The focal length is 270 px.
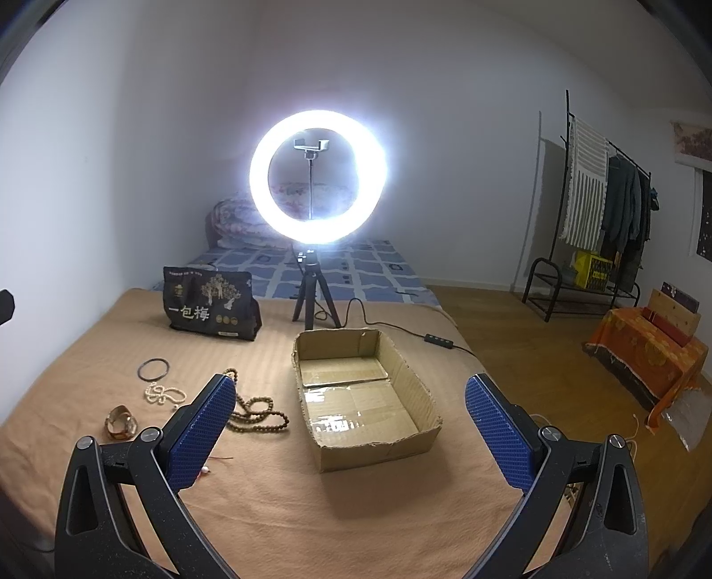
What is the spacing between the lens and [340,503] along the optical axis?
0.842 feet

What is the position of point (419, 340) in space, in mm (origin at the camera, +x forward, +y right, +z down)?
(624, 161, 104)

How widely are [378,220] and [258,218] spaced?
0.833 meters

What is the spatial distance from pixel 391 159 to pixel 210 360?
1600 millimetres

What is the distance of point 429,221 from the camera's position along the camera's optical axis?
1.781 metres

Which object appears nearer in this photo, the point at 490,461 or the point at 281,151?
the point at 490,461

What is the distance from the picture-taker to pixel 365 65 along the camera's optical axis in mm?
1303

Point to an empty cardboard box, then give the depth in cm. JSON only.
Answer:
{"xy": [400, 427], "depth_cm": 36.8}

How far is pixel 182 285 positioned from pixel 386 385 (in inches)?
18.94

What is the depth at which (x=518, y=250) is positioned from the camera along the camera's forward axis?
1.895 m

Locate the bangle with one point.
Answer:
(153, 369)

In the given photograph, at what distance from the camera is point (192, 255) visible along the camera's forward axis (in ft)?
3.571

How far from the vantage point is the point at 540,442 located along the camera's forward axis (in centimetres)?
5.9

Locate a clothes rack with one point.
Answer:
(609,214)

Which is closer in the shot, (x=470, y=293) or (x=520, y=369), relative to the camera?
(x=520, y=369)

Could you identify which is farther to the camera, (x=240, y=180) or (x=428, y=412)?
(x=240, y=180)

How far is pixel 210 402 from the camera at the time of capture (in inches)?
3.32

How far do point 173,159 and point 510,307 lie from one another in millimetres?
2140

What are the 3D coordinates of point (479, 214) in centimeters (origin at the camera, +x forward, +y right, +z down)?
(177.2, 93.2, -59.1)

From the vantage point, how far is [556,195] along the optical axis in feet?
5.588
